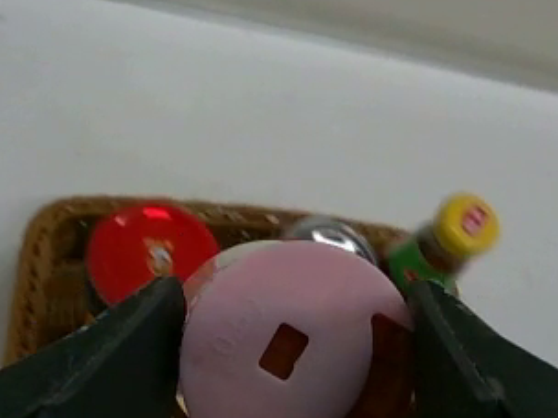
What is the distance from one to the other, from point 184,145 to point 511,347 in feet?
1.64

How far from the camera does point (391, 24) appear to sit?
72.9cm

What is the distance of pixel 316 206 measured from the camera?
0.59 metres

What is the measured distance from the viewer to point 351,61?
702 millimetres

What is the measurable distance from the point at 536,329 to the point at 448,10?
0.33m

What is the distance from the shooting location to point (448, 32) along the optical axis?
739mm

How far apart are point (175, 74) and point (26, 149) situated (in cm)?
14.8

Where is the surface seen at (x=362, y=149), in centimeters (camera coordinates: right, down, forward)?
(7.6, -5.4, 64.2)

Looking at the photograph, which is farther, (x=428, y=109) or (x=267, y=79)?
(x=428, y=109)

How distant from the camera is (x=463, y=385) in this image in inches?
3.71

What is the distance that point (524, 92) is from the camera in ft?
2.51

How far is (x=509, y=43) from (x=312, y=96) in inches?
9.74

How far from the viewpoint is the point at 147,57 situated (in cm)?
62.1

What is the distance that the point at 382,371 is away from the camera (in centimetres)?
13.4

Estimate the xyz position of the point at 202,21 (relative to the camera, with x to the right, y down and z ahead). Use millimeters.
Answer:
(-70, -174, 668)

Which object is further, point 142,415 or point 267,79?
point 267,79

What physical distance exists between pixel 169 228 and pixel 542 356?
1.190ft

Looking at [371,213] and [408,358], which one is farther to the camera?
[371,213]

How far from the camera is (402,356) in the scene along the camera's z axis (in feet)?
0.44

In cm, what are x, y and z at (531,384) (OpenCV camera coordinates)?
(3.1, 2.1, 8.6)

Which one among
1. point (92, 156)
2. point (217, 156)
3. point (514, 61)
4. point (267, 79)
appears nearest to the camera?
point (92, 156)

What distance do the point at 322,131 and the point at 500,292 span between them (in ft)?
0.69

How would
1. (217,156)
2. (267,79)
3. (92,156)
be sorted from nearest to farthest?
(92,156) → (217,156) → (267,79)
